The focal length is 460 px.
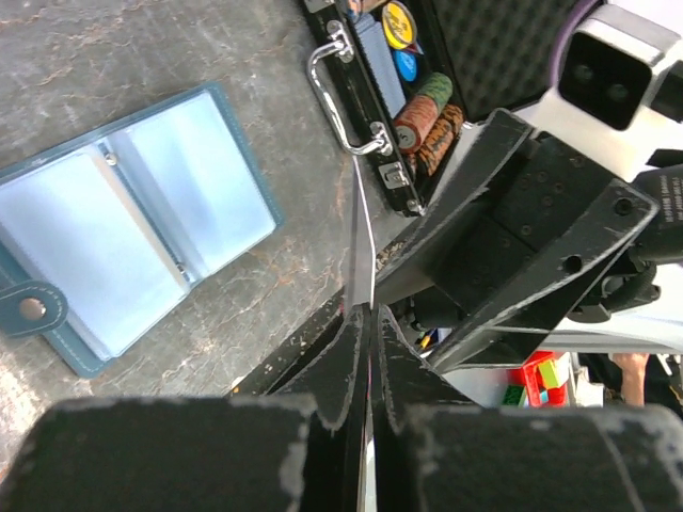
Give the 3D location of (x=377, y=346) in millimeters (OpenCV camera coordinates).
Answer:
(8, 21, 106)

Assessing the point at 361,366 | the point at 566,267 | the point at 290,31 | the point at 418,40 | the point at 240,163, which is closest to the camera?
the point at 361,366

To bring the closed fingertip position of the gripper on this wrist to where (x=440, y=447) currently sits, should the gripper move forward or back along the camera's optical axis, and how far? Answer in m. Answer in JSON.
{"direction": "back", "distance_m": 0.118}

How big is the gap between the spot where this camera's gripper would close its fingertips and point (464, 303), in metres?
0.12

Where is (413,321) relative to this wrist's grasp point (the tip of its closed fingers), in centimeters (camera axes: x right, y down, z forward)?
(7.1, 5.4, 36.2)

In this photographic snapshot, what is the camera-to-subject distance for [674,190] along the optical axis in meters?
0.25

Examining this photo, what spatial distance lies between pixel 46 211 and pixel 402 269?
168 mm

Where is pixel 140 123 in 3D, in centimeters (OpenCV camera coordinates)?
(-11.0, -7.3, 26.3)

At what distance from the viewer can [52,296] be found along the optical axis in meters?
0.20

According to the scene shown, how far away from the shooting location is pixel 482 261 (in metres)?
0.24

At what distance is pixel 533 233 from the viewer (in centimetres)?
22.4

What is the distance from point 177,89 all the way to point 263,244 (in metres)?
0.12

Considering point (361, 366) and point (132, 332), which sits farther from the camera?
point (132, 332)

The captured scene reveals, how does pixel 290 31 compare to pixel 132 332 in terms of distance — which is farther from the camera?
pixel 290 31

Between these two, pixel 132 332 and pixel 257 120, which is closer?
pixel 132 332

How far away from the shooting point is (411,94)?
53.6cm

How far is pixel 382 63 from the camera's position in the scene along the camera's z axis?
0.47m

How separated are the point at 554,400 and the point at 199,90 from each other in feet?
2.75

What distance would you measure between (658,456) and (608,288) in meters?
0.33

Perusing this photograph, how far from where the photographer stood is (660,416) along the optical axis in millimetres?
32

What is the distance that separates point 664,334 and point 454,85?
38.9 cm

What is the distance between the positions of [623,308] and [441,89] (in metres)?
0.34

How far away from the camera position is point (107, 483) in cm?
3.1

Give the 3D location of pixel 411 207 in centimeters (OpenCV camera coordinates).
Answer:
(7.6, -5.2, 49.4)

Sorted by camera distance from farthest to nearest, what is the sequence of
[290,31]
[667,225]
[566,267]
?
1. [290,31]
2. [667,225]
3. [566,267]

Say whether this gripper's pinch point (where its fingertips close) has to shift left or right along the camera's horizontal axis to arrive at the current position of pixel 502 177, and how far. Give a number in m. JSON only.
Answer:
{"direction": "right", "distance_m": 0.070}

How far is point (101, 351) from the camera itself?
0.793 ft
